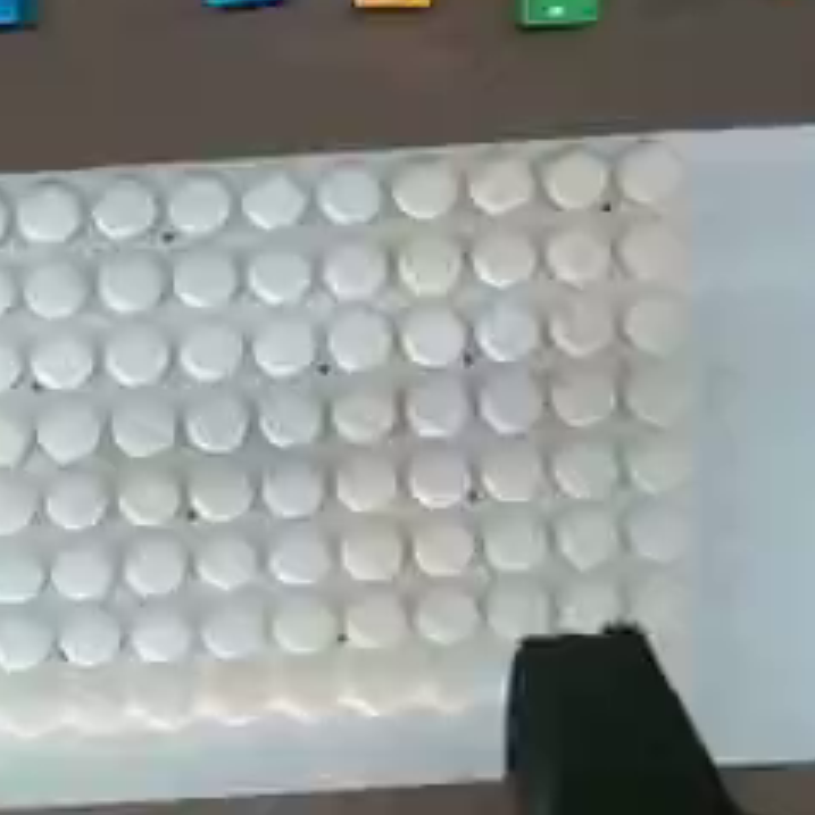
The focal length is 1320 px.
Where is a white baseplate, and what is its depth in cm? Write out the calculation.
Location: (230, 455)
Edge pixels: (443, 147), (483, 777)
Span in the image = sqrt((483 - 443)**2 + (777 - 147)**2) = 631 px
Actual span ~ 28.8 cm
Depth = focal length * actual span / span in the image = 1320 * 28.8 / 631 = 60.2 cm
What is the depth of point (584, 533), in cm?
57.6
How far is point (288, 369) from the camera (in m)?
0.563
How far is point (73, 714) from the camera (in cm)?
58.9
